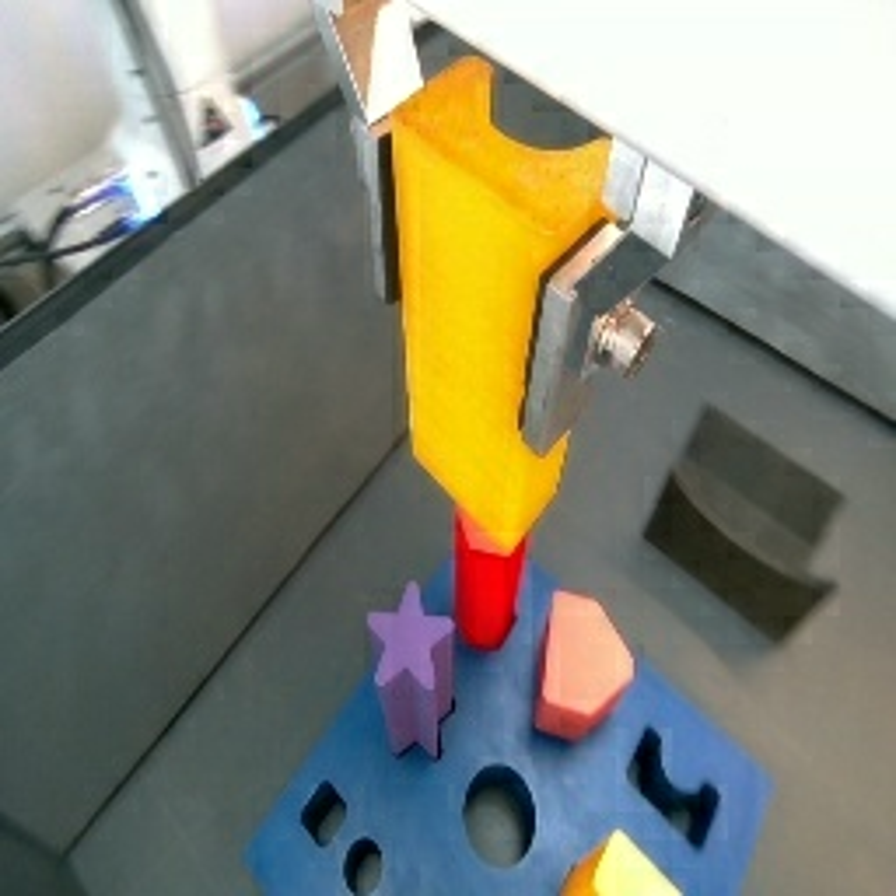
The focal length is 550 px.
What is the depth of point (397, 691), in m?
0.278
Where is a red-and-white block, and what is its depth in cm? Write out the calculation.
Location: (586, 666)
Edges: (540, 662), (630, 675)
Apparent size = √((630 − 540)² + (675 − 662)²) = 91 px
True size ≈ 5.1 cm
Distance from the camera = focal length × true size ÷ apparent size = 550 × 5.1 ÷ 91 = 30.8 cm
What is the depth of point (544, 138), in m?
0.611
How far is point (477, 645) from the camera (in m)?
0.369
